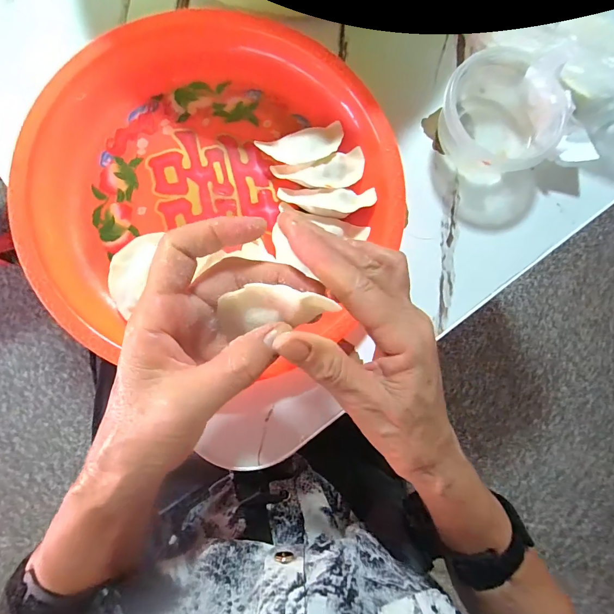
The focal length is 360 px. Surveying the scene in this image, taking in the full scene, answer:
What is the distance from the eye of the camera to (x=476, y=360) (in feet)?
3.295

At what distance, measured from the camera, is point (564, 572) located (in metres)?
0.898

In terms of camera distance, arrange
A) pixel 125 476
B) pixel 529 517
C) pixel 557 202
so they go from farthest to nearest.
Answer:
pixel 529 517 > pixel 557 202 > pixel 125 476

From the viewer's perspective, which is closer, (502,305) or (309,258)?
(309,258)

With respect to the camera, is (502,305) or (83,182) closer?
(83,182)

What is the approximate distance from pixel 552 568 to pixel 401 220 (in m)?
1.091

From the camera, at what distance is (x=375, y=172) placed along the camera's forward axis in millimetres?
312

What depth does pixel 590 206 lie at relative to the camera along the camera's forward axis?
339 mm

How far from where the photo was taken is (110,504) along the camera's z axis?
0.185 metres

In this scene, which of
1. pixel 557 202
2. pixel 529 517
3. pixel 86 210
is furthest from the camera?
pixel 529 517

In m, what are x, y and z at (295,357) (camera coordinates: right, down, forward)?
(-0.005, 0.023, 0.167)

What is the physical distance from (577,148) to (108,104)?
15.87 inches

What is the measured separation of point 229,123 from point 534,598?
426mm

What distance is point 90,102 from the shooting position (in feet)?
0.962

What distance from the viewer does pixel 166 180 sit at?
0.306 m

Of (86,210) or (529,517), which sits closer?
(86,210)

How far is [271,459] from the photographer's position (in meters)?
0.299

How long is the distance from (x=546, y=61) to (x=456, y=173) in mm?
113

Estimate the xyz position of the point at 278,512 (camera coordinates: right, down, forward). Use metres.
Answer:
(-0.025, 0.180, 0.319)

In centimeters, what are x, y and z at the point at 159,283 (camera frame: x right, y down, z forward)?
(-7.0, -1.1, 17.3)

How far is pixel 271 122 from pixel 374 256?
180 millimetres

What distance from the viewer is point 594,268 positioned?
1006 millimetres

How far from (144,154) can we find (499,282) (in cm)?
33.1
